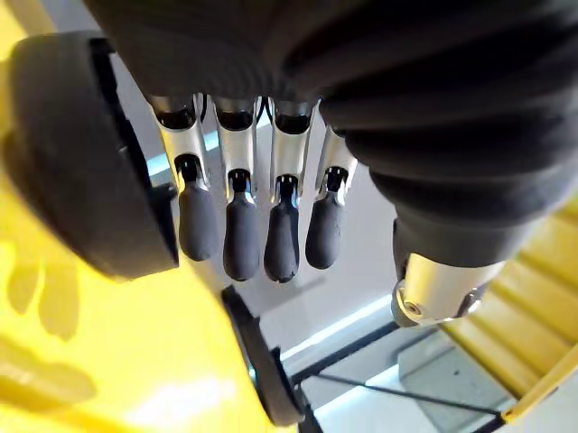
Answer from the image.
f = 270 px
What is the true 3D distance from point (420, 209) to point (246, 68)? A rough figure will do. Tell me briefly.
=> Roughly 6 centimeters.
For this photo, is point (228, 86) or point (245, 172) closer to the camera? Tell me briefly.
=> Point (228, 86) is the nearer one.
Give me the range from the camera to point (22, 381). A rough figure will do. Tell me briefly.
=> Its depth is about 8 centimeters.
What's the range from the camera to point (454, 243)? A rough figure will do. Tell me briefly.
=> Somewhere near 8 centimeters.
